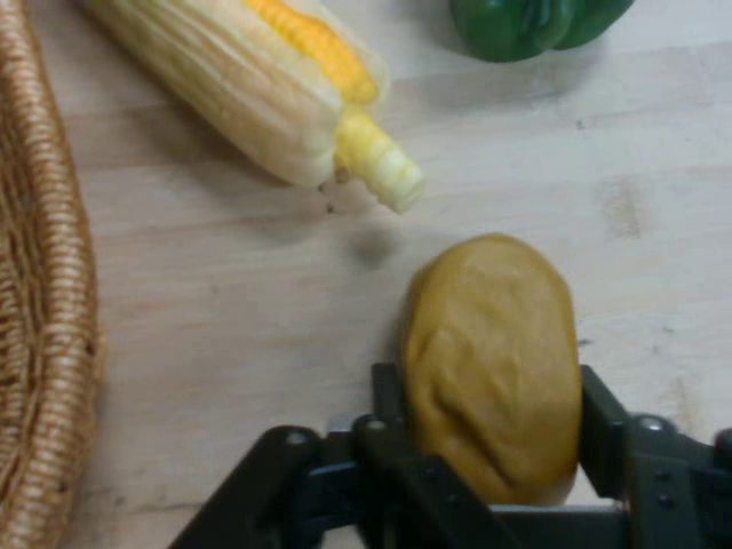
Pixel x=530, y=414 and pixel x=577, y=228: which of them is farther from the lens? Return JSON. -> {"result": "pixel x=577, y=228"}
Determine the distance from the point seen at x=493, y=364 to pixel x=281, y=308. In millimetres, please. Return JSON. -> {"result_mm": 93}
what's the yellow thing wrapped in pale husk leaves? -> it's an ear of corn.
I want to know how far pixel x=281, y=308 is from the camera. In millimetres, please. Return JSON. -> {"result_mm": 236}
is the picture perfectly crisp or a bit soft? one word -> soft
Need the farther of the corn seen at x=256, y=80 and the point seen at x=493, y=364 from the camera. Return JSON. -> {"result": "corn"}
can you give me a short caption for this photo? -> gripper at work among play-style vegetables
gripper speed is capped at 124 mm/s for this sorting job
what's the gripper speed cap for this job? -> 124 mm/s
